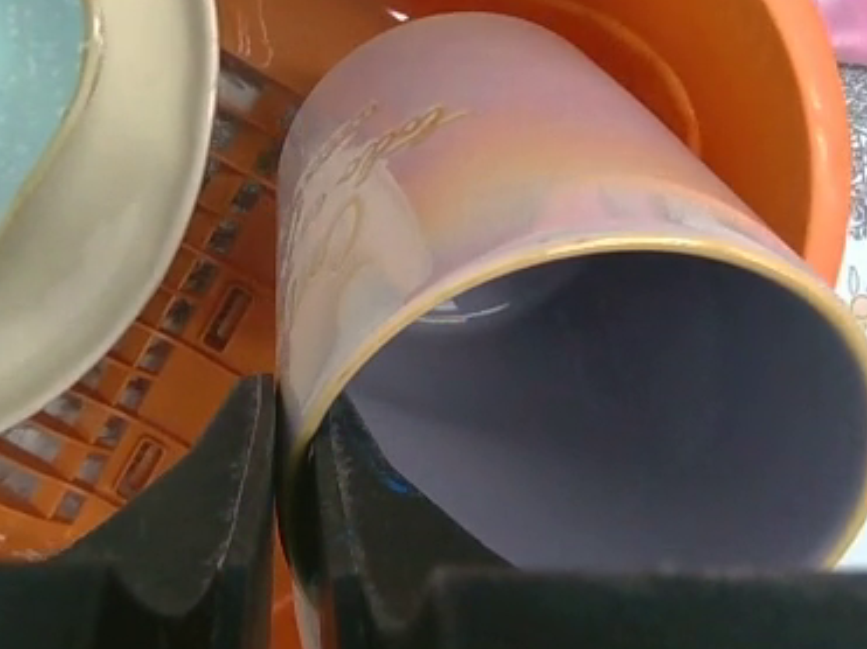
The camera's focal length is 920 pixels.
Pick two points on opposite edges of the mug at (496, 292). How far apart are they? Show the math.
Physical span ≈ 7.8 cm
Opposite edges: (279, 292), (833, 292)
Apparent span = 833 - 279 = 554 px
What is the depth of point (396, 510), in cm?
9.2
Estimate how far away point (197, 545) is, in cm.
8.3
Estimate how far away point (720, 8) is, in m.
0.176
